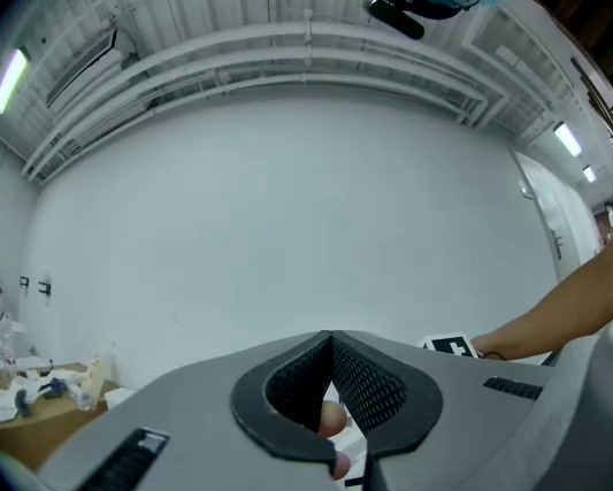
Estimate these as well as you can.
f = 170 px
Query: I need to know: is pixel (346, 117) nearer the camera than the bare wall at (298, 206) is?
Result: no
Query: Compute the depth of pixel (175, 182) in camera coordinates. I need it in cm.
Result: about 83.4 centimeters
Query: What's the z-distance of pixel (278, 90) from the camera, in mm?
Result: about 1089 millimeters
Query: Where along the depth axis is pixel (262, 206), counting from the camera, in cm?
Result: about 76.8 centimeters
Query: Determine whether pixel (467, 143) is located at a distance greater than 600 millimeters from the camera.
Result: yes
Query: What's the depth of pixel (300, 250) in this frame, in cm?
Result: about 70.0 centimeters
